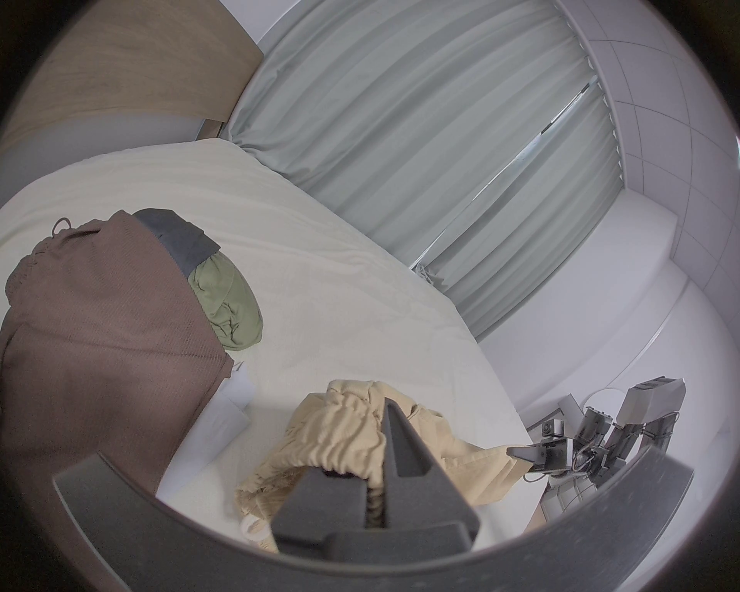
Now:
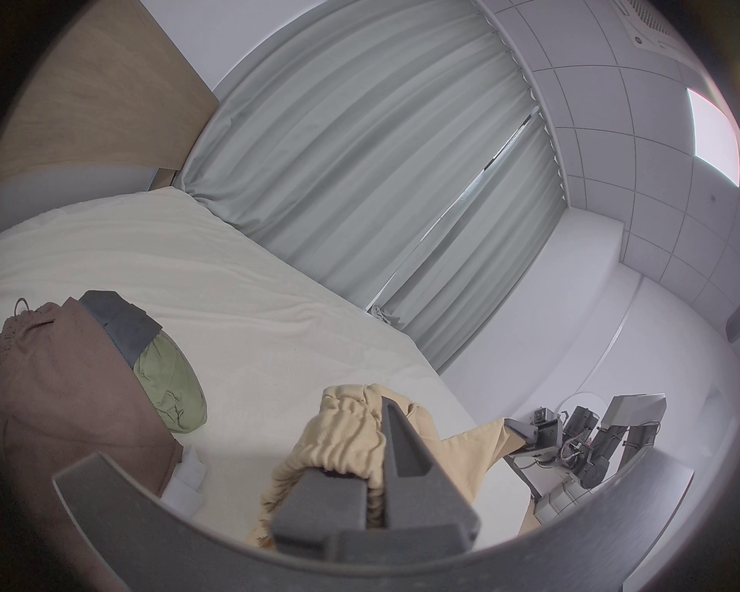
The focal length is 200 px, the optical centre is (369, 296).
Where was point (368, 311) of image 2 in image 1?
[412, 269]
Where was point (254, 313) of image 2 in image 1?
[308, 250]
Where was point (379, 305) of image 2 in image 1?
[424, 263]
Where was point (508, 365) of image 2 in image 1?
[546, 344]
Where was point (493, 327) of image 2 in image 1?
[536, 303]
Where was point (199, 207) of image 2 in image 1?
[248, 157]
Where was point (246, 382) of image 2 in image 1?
[302, 309]
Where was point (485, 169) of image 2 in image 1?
[542, 132]
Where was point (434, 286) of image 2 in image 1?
[482, 250]
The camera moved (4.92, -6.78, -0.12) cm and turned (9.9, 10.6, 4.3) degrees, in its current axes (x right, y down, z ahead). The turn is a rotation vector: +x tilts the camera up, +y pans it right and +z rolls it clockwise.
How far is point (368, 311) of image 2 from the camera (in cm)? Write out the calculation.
Match in image 1: (412, 269)
Lens distortion: small
Corrected for the turn = (412, 269) rotated by (-9.9, -10.6, -4.3) degrees = (373, 302)
Shift in y = 302 − 311 = -9 px, too small to triangulate
Depth by eye ≈ 150.3 cm
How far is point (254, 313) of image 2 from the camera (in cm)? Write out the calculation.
Match in image 1: (308, 250)
Lens distortion: too large to triangulate
Depth by eye ≈ 51.0 cm
